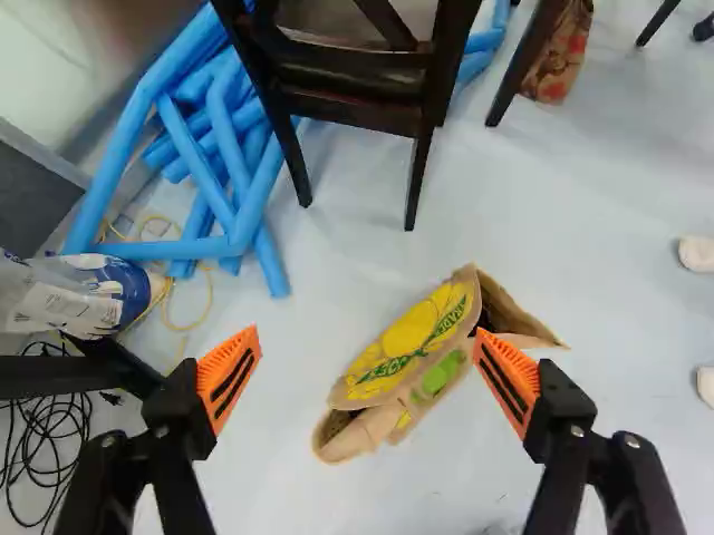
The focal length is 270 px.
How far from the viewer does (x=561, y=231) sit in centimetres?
84.7

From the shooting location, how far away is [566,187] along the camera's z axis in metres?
0.891

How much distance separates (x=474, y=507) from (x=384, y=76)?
963 mm

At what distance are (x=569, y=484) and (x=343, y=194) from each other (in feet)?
2.973

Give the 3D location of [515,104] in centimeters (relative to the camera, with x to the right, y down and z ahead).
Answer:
(56.3, -65.8, 99.7)

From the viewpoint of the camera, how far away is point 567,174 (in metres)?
0.905

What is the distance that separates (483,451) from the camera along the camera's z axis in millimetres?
685

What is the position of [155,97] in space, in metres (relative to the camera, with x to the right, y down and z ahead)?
(-0.628, -0.537, 0.776)

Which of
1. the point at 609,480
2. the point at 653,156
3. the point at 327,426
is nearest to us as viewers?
the point at 609,480

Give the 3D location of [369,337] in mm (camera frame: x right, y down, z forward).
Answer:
(8, 171, 772)

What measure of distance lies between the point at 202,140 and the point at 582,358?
1.288 m

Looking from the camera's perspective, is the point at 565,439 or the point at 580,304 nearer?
the point at 565,439

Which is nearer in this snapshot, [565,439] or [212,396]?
[565,439]

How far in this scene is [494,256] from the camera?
830mm

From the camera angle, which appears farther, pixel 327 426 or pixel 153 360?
pixel 153 360

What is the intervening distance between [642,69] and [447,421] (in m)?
1.569

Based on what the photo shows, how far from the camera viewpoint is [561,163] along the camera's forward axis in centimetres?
91.8

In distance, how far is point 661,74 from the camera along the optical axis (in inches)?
40.25

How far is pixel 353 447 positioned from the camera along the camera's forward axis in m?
0.442

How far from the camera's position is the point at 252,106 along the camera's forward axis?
2.740 ft

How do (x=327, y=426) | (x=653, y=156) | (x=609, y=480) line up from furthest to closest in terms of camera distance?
(x=653, y=156)
(x=327, y=426)
(x=609, y=480)

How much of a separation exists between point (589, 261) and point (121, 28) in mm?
1487

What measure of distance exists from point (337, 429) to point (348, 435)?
2.8cm
